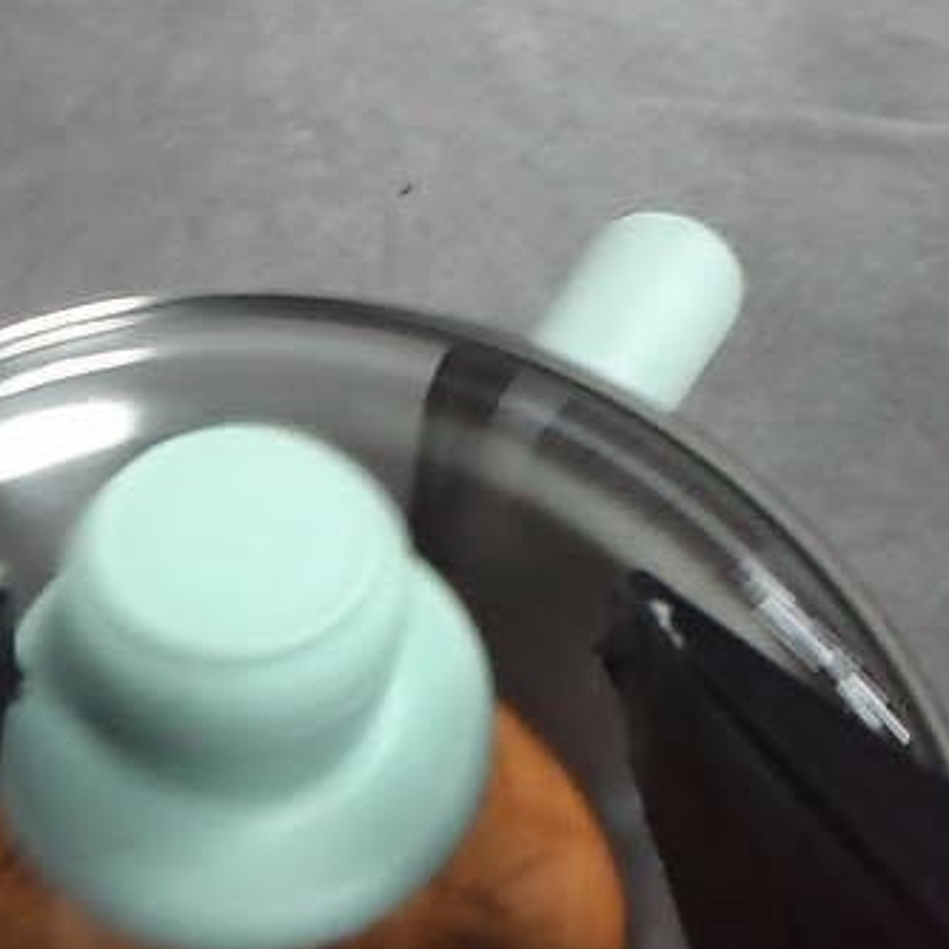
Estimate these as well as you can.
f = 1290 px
how far sideways is the mint knob near (243,688) from the tool tip

Left by 7mm

From the camera, how far is the mint knob near (243,688)?

Roughly 106mm

